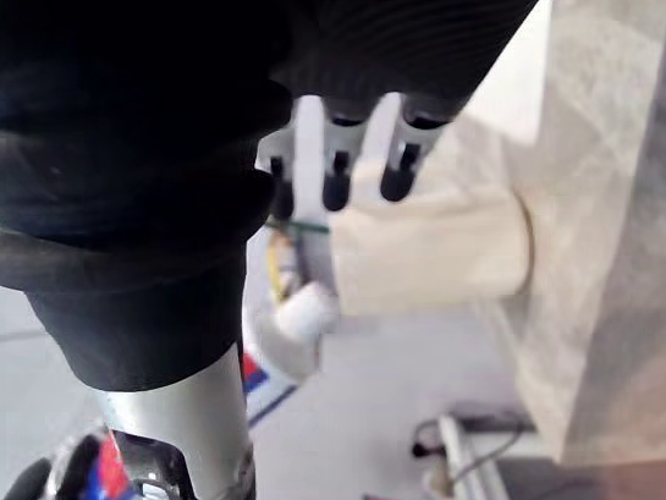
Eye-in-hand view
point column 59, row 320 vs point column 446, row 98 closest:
Point column 59, row 320
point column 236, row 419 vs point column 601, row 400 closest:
Point column 236, row 419
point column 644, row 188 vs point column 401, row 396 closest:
Point column 644, row 188
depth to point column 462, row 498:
846 millimeters
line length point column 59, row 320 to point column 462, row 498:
1017 millimeters
